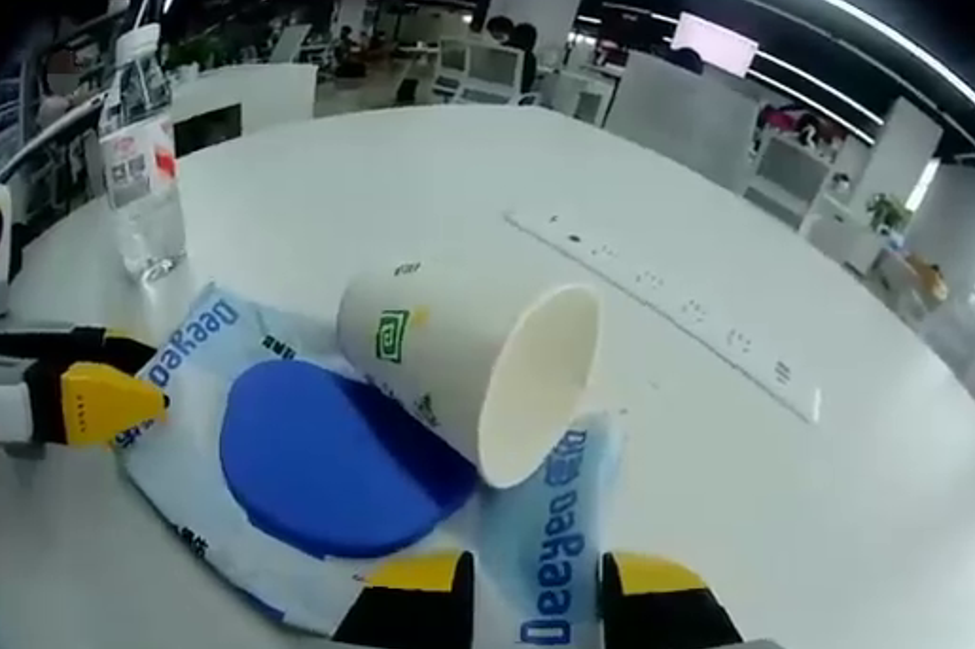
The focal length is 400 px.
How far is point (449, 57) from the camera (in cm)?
246.9
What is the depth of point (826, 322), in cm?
37.7
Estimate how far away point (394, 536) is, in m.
0.119
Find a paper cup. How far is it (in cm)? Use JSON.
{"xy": [487, 354], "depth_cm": 10.4}
